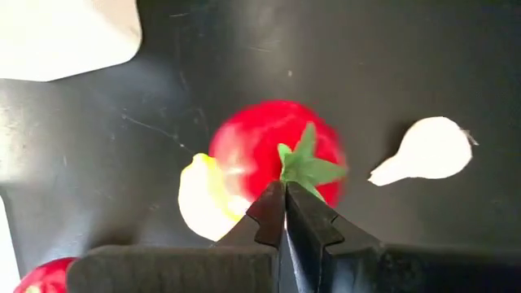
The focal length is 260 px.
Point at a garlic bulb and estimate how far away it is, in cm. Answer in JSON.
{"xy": [433, 155], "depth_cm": 18.4}
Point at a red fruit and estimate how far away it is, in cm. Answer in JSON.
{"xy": [269, 124], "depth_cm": 12.4}
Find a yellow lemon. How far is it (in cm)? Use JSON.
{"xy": [212, 208], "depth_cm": 19.2}
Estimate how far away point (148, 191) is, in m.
0.246
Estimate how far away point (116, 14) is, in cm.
19.5
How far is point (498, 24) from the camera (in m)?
0.208
